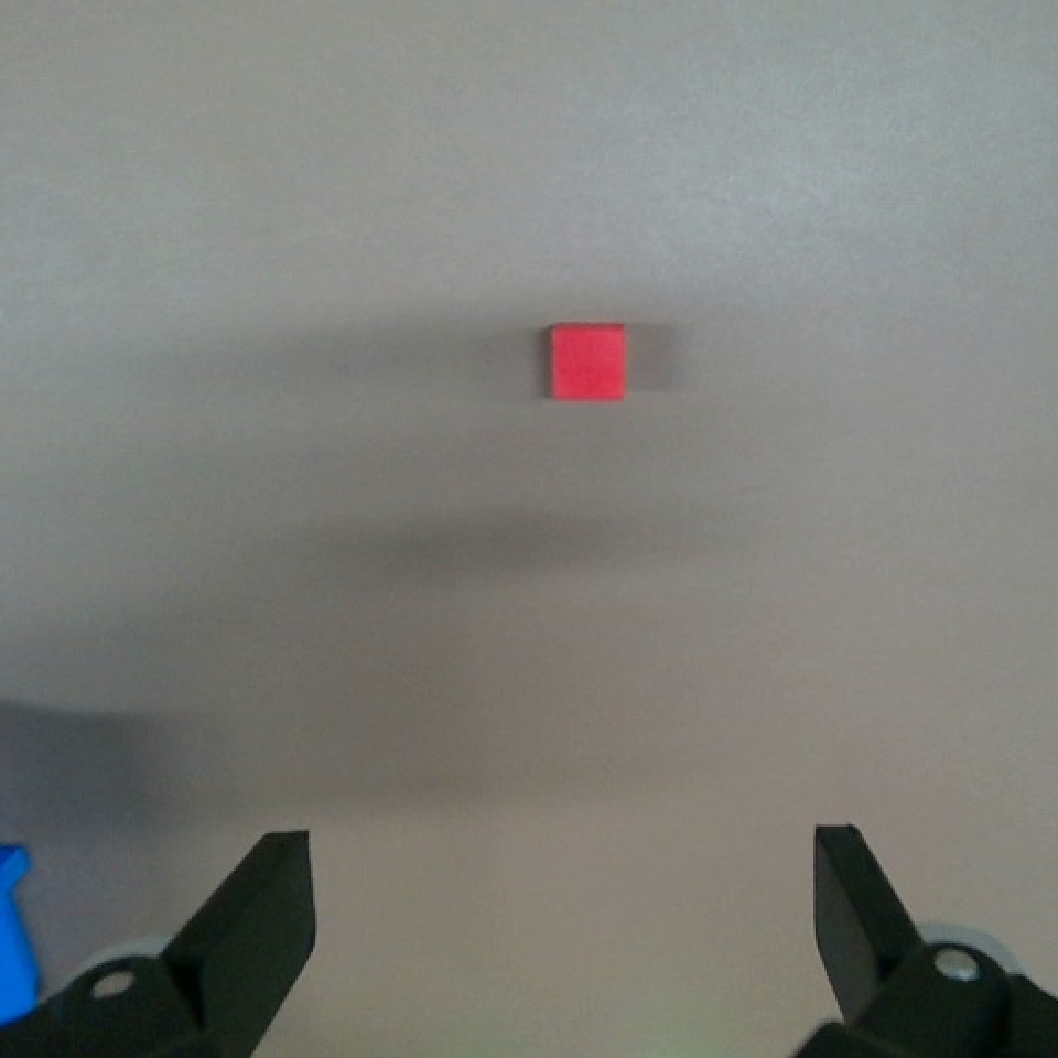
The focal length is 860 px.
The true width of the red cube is 36 millimeters.
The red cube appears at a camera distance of 419 millimeters.
